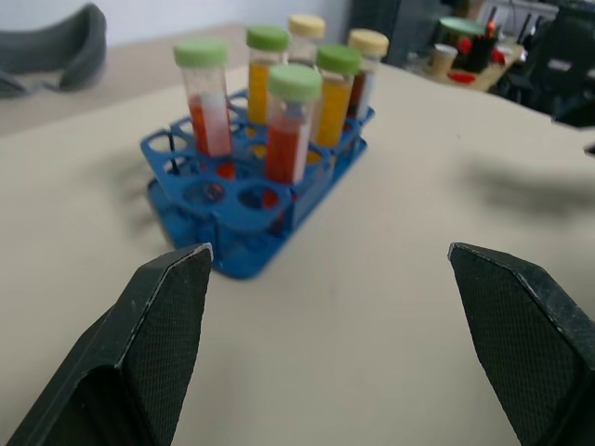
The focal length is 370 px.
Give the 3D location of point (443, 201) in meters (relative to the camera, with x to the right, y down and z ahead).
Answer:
(0.136, -0.022, 0.339)

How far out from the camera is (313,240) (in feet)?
0.918

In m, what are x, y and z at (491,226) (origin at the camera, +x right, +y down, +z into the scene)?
(0.169, 0.002, 0.316)

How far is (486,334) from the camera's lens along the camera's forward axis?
0.270 feet

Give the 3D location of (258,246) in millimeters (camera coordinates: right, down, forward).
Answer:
(-28, 16, 261)

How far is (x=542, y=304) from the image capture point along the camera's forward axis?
6.5 cm

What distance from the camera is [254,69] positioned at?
29.8 cm

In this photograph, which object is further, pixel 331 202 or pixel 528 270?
pixel 331 202

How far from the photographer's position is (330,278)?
250 millimetres

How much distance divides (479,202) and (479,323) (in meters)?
0.292

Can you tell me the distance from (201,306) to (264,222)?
13.1 centimetres

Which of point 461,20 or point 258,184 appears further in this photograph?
point 461,20

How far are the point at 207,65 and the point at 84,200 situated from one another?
0.148 metres

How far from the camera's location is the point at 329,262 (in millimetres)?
262

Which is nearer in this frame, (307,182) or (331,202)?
(307,182)

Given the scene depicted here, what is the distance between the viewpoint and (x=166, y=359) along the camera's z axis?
0.228 feet

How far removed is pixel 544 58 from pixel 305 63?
1063 millimetres

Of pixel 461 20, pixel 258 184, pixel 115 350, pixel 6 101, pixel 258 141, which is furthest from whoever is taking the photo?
pixel 461 20

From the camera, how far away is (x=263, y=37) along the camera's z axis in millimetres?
280

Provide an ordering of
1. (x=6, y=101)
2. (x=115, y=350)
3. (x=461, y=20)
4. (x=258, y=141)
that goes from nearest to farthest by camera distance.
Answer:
(x=115, y=350) → (x=258, y=141) → (x=6, y=101) → (x=461, y=20)

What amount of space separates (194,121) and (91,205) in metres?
0.106

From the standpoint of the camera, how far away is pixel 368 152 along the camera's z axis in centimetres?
39.8

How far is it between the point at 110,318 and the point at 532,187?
1.399ft
